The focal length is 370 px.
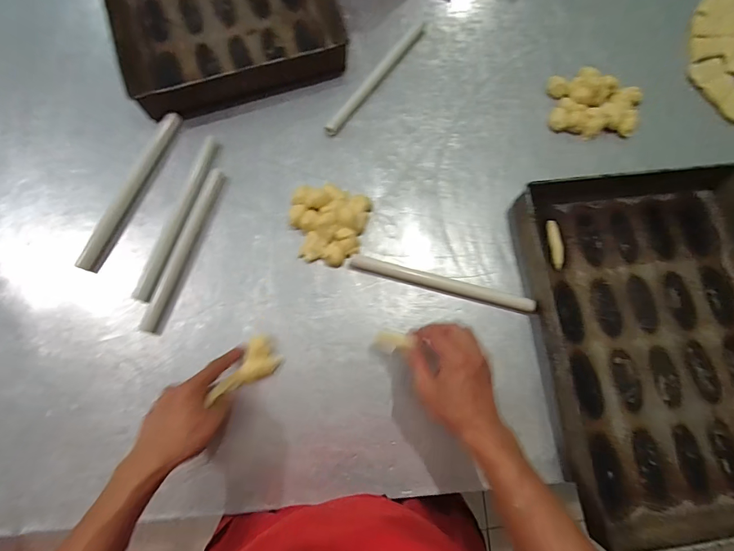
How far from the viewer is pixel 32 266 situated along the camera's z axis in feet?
1.874

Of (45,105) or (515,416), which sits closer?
(515,416)

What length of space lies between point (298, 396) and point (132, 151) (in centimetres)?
49.1

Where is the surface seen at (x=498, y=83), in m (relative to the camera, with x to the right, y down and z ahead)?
(0.237, -0.345, 0.674)

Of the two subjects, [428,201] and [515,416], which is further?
[428,201]

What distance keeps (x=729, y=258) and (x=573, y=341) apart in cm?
29.3

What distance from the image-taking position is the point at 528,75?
67.6 cm

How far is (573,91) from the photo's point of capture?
2.113ft

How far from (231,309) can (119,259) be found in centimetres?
19.8

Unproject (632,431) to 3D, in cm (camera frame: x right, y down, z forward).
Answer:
(38.8, 22.7, 54.7)

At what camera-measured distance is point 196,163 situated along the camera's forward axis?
24.29 inches

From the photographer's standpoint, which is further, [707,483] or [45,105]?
[45,105]

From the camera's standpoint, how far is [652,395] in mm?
560

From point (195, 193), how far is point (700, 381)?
0.829 meters

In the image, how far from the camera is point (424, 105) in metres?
0.666

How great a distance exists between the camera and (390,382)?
55.3cm

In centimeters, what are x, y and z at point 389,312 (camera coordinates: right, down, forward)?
(3.5, 5.6, 57.3)

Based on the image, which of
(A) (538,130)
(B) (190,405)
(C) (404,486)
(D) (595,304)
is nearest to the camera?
(B) (190,405)

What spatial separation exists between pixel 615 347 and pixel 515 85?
47.7 cm

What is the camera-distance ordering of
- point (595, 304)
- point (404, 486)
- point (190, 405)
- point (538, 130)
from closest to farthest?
point (190, 405)
point (404, 486)
point (595, 304)
point (538, 130)

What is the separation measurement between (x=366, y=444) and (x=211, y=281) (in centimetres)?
33.7

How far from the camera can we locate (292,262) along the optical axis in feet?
1.916

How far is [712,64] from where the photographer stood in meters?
0.677
